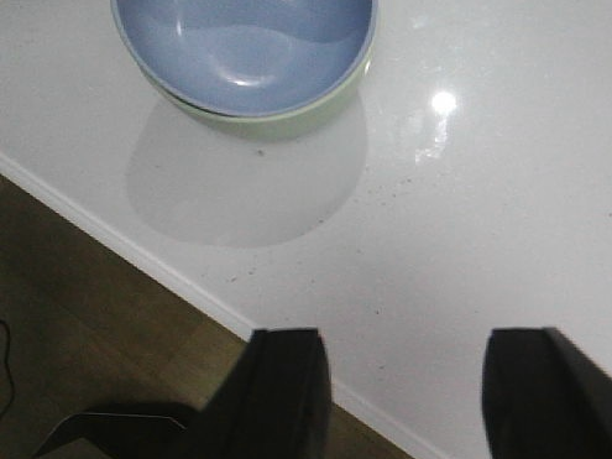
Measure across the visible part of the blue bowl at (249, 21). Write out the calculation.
True span ~ 13.1 cm
Opposite edges: (116, 24), (374, 24)
Span in pixels = 374 - 116 = 258 px
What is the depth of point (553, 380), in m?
0.096
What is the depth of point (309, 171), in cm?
36.1
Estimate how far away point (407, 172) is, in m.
0.363
